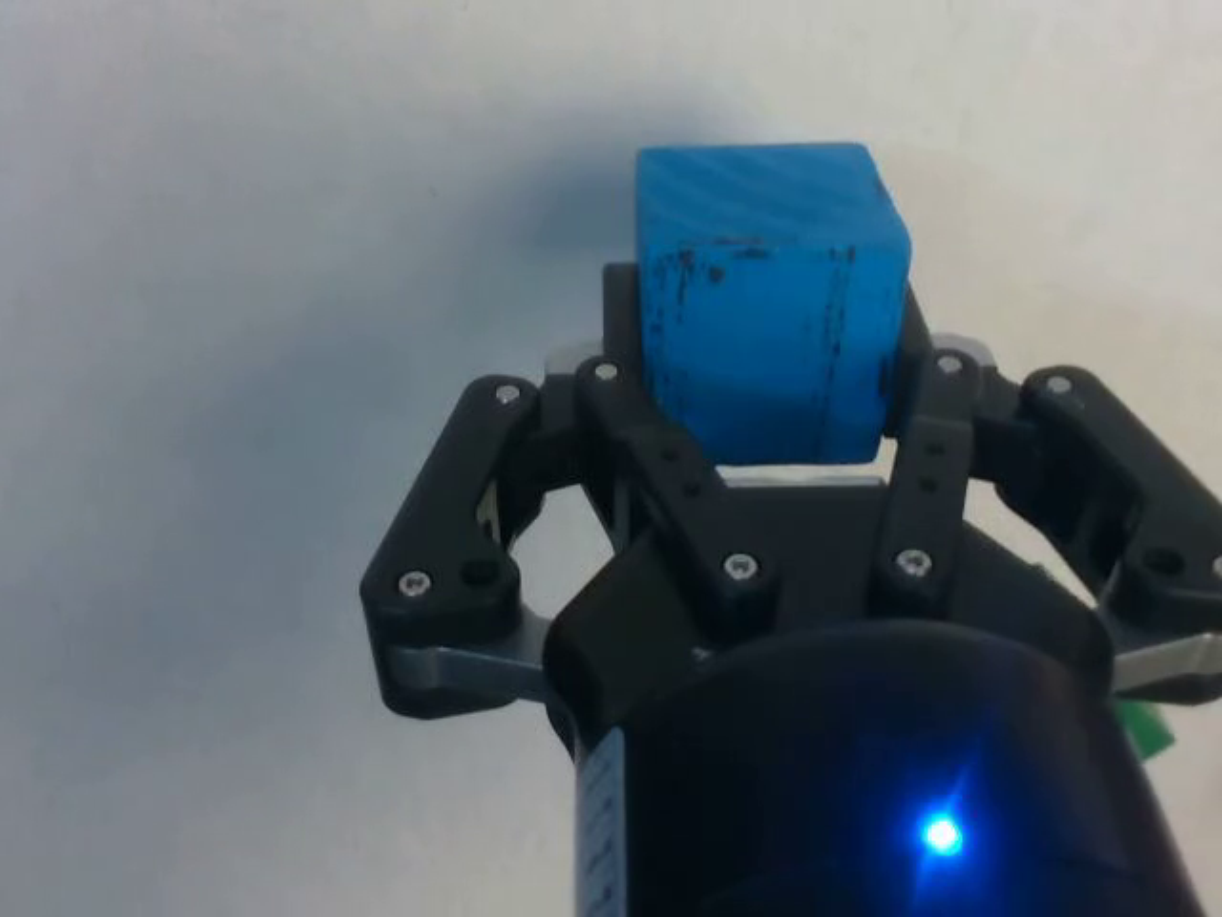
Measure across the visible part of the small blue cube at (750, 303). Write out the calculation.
Physical size ≈ 4.1 cm
Edges: (640, 303), (904, 303)
Size in the image = 904 - 640 = 264 px
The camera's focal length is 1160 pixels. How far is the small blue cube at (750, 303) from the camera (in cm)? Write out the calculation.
Distance from the camera = focal length * physical size / size in the image = 1160 * 4.1 / 264 = 18.0 cm
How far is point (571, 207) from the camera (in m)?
0.306
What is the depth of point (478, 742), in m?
0.421
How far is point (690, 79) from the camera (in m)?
0.288
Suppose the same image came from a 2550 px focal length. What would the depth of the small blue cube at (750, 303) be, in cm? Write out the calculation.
Distance from the camera = focal length * physical size / size in the image = 2550 * 4.1 / 264 = 39.6 cm
